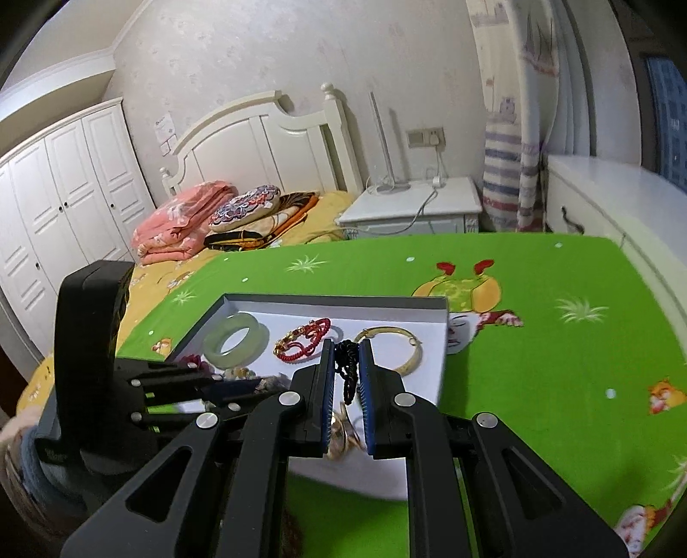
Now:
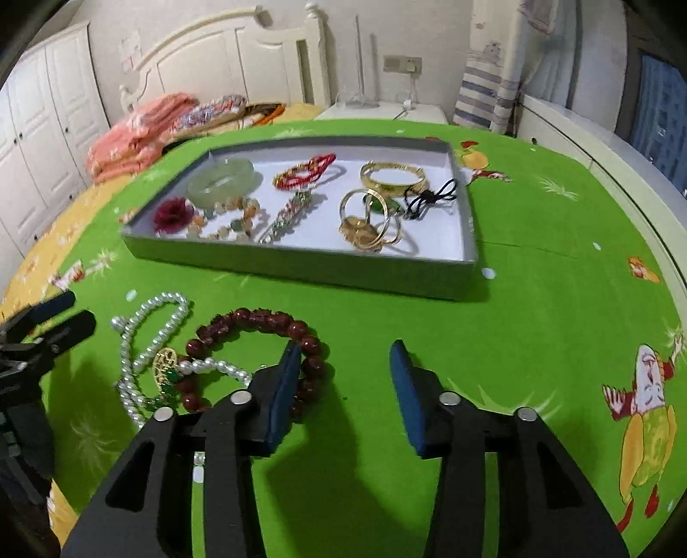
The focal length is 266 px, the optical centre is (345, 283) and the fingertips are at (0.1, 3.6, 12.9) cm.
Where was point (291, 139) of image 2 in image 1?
[294, 296]
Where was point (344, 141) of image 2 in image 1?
[340, 301]
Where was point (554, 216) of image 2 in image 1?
[564, 365]
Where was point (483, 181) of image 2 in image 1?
[488, 334]
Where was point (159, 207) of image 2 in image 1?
[182, 354]
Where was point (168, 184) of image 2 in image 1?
[191, 328]
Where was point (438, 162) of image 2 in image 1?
[437, 319]
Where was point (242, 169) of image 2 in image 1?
[251, 326]
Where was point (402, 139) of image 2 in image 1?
[397, 298]
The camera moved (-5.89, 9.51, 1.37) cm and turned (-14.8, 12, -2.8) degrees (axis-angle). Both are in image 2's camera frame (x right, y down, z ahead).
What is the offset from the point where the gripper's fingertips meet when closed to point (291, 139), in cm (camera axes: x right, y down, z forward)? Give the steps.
In image 1: (294, 296)
Lens distortion: too large to triangulate
Depth ≈ 25.8 cm
Right of the camera ≈ -5.9 cm
Down from the camera ≈ -15.9 cm
Offset = (right, down, depth) − fingertips = (-5.9, -15.9, 25.8) − (0.1, 3.6, 12.9) = (-6.0, -19.5, 12.9) cm
Between the fingers? no
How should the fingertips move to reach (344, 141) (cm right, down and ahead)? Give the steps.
In image 1: (340, 301)
Lens distortion: too large to triangulate
Depth ≈ 24.8 cm
Right of the camera ≈ -0.2 cm
Down from the camera ≈ -14.8 cm
Offset = (right, down, depth) − fingertips = (-0.2, -14.8, 24.8) − (0.1, 3.6, 12.9) = (-0.3, -18.4, 11.9) cm
Between the fingers? no
